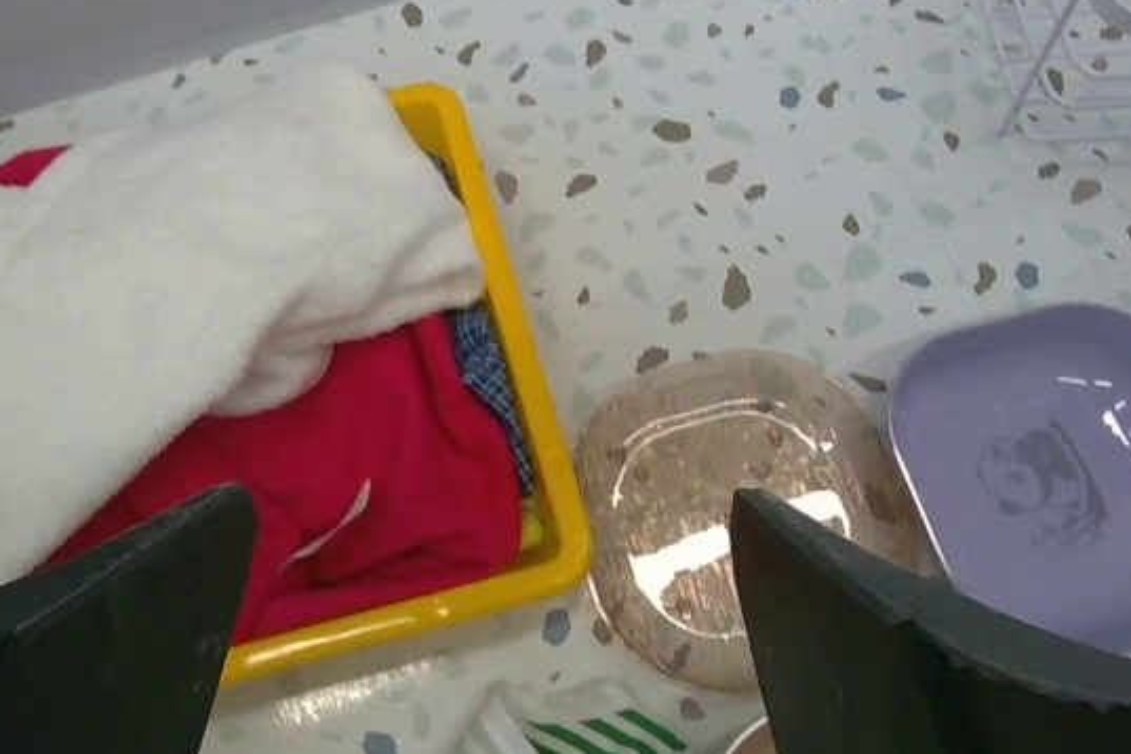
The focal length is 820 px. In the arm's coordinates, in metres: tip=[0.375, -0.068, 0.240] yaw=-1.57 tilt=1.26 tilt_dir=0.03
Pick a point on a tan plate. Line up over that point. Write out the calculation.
Tan plate: pixel (693, 432)
Going straight down, the gripper lands at: (541, 636)
Offset right in the image ≈ 0.073 m
Offset up in the image ≈ 0.091 m
Image right, in the arm's axes = (cos(yaw), sin(yaw)) = (cos(-1.57), sin(-1.57)) = (0.001, -1.000)
Image up, in the arm's axes = (-sin(yaw), cos(yaw)) = (1.000, 0.001)
Move = offset right × image right + offset up × image up = 0.073 × (0.001, -1.000) + 0.091 × (1.000, 0.001) = (0.091, -0.073) m
Target = tip + move = (0.375, -0.068) + (0.091, -0.073) = (0.466, -0.141) m
Distance to move = √(0.091² + (-0.073)²) = 0.117 m
Lined up already (within 0.02 m)? 0.117 ≥ 0.02, so no
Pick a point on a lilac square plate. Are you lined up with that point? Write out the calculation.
Lilac square plate: pixel (1043, 424)
Going straight down, the gripper lands at: (541, 636)
Offset right in the image ≈ 0.236 m
Offset up in the image ≈ 0.093 m
Image right, in the arm's axes = (cos(yaw), sin(yaw)) = (cos(-1.57), sin(-1.57)) = (0.001, -1.000)
Image up, in the arm's axes = (-sin(yaw), cos(yaw)) = (1.000, 0.001)
Move = offset right × image right + offset up × image up = 0.236 × (0.001, -1.000) + 0.093 × (1.000, 0.001) = (0.093, -0.236) m
Target = tip + move = (0.375, -0.068) + (0.093, -0.236) = (0.468, -0.304) m
Distance to move = √(0.093² + (-0.236)²) = 0.254 m
Lined up (within 0.02 m)? 0.254 ≥ 0.02, so no
